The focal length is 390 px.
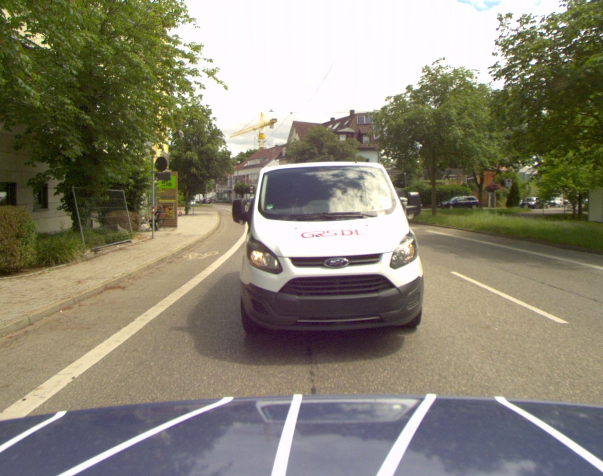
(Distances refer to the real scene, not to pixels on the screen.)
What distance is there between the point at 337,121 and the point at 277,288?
185 feet

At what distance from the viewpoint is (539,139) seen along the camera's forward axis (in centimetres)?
1294

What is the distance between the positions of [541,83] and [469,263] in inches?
203

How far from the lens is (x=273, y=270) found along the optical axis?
3706 mm

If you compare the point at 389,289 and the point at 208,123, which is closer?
the point at 389,289

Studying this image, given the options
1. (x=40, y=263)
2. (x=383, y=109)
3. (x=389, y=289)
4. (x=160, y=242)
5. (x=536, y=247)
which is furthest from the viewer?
(x=383, y=109)

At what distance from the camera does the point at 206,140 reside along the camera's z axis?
1302 inches

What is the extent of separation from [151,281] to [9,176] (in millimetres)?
6439

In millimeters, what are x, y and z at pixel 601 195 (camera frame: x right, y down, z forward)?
(16131, -2329, 21166)

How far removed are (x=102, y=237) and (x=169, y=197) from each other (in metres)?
7.01

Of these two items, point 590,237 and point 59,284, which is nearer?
point 59,284

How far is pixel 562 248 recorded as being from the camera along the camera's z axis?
11.7 meters

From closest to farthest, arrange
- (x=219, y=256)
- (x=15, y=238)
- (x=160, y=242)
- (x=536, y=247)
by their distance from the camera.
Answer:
(x=15, y=238), (x=219, y=256), (x=536, y=247), (x=160, y=242)

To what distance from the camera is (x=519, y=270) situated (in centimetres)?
858

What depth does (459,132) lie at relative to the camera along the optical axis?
1913 cm

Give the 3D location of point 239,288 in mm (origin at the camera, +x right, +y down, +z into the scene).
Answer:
(-637, 506, 4103)

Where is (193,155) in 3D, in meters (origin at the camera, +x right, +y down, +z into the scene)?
(-8.92, -6.79, 31.85)

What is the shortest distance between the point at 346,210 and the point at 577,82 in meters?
7.71

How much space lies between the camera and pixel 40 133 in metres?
10.1

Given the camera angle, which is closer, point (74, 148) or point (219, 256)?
point (74, 148)

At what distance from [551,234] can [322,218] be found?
12.3 meters

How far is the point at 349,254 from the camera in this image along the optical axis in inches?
148

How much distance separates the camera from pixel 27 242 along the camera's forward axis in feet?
27.4
